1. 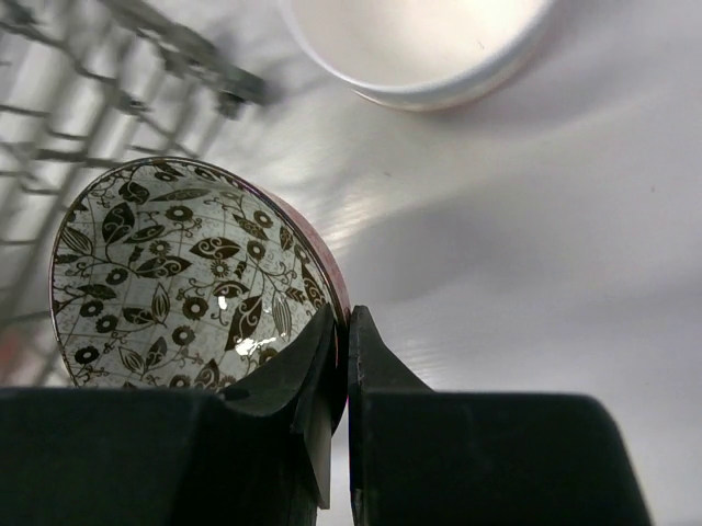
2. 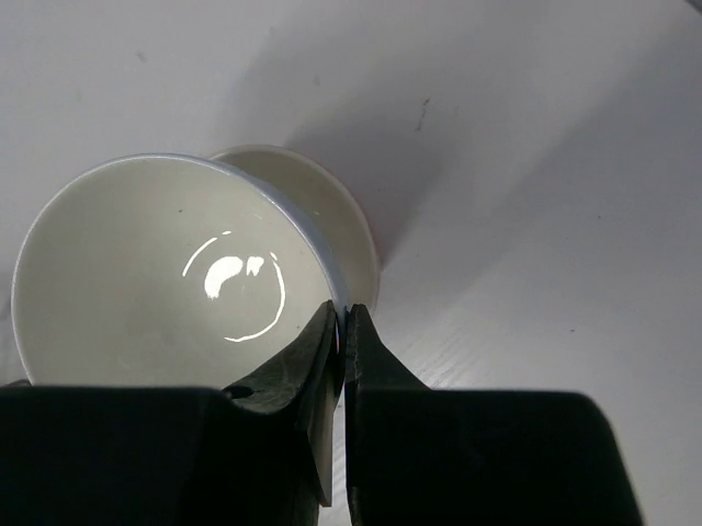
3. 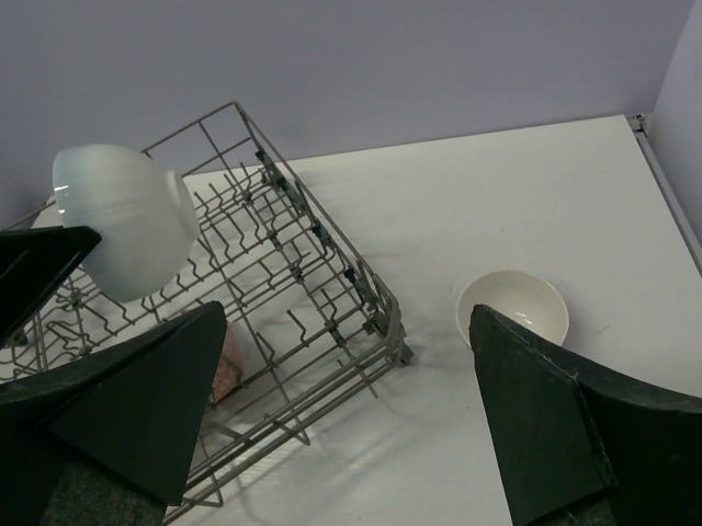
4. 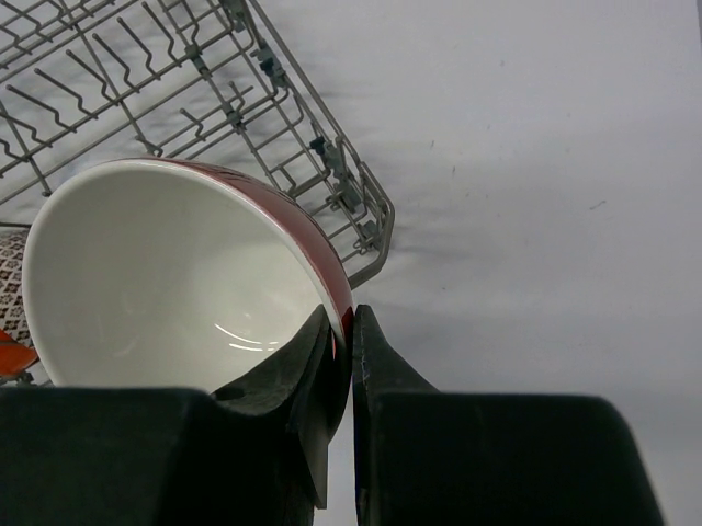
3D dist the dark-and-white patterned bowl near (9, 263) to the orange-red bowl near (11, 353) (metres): 0.075
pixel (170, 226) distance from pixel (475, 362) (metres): 0.335
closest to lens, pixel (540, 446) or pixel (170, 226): pixel (540, 446)
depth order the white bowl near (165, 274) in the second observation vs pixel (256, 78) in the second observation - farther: pixel (256, 78) in the second observation
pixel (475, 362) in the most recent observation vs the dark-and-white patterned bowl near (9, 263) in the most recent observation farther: pixel (475, 362) in the most recent observation
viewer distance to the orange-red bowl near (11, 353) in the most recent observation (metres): 0.347
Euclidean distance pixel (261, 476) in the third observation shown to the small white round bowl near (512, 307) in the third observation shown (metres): 0.348
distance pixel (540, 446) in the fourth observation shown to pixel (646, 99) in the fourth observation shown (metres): 0.539
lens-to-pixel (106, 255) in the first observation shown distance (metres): 0.170
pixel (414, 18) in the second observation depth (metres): 0.230
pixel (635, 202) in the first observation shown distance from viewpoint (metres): 0.223
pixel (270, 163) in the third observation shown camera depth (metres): 0.670
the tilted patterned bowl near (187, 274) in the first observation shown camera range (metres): 0.186
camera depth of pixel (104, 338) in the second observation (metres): 0.171
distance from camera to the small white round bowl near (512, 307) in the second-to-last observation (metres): 0.505
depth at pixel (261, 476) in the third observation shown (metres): 0.486
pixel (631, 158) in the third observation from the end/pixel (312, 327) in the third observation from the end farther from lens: pixel (631, 158) in the third observation from the end
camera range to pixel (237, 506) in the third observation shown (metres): 0.473
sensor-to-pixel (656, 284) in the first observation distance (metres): 0.222
